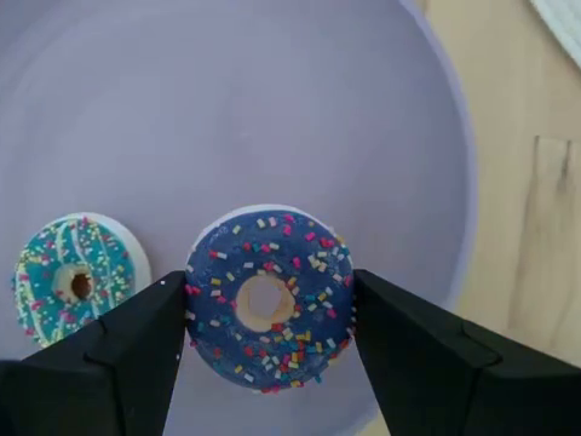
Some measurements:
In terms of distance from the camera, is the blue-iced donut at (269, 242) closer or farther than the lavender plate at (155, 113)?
Closer

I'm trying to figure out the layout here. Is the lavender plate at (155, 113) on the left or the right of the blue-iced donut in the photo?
Left

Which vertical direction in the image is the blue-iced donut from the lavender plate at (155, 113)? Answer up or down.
Down

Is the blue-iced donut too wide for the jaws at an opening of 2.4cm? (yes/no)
Yes

